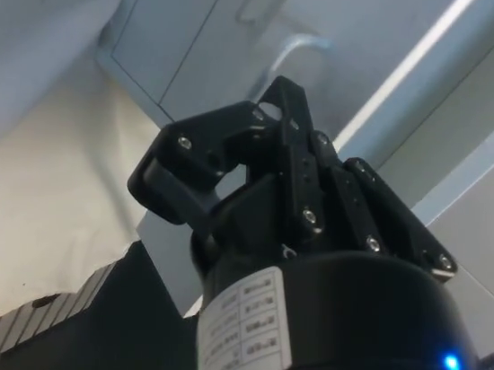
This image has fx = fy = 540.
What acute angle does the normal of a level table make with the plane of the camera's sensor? ~15 deg.
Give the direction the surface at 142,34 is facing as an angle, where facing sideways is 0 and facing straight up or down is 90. ~0 deg.
